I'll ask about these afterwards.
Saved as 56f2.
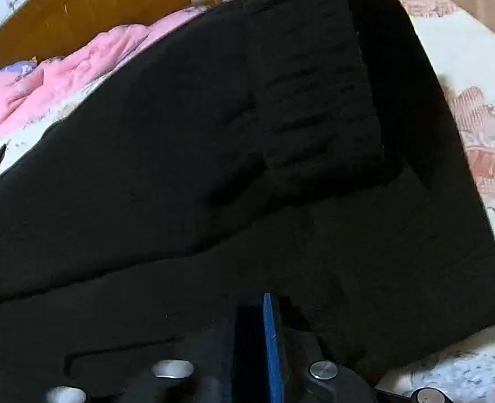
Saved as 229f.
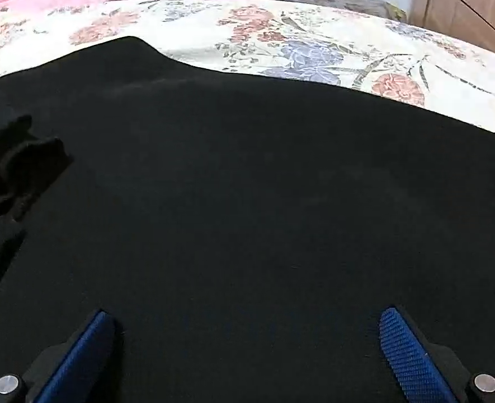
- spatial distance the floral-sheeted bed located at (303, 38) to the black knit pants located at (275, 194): 23.0 cm
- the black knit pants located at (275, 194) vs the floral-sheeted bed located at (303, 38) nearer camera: The black knit pants
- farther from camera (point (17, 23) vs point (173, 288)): Point (17, 23)
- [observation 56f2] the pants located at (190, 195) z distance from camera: 15.7 cm
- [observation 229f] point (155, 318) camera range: 11.2 cm
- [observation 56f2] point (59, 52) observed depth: 172.2 cm
